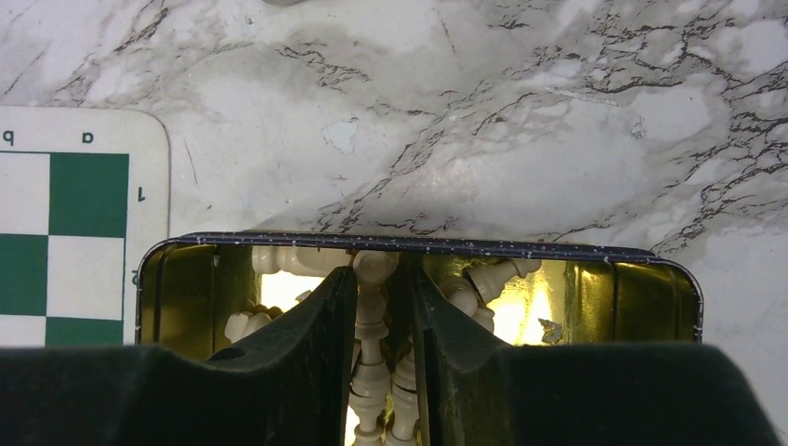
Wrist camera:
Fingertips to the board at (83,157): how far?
about 14.7 cm
